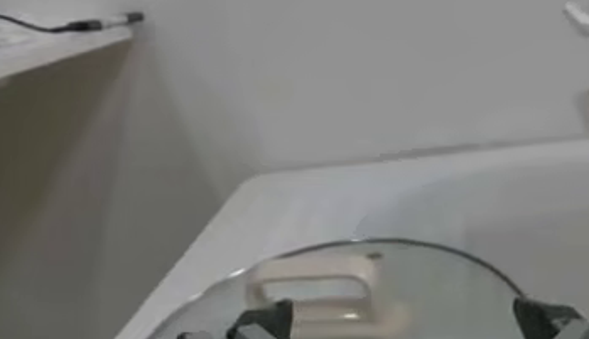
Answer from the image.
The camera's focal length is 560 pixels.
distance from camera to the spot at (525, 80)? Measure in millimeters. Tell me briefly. In this image, the depth of the spot at (525, 80) is roughly 610mm.
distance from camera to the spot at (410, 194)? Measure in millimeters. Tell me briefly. In this image, the depth of the spot at (410, 194) is roughly 574mm.
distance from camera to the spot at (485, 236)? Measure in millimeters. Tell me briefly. In this image, the depth of the spot at (485, 236) is roughly 460mm.
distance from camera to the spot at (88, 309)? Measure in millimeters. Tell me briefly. In this image, the depth of the spot at (88, 309) is roughly 869mm.
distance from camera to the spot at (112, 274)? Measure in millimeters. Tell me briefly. In this image, the depth of the spot at (112, 274) is roughly 837mm.
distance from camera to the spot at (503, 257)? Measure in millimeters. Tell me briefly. In this image, the depth of the spot at (503, 257) is roughly 426mm.
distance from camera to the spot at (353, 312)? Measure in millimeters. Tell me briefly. From the lens, the spot at (353, 312) is about 344mm away.
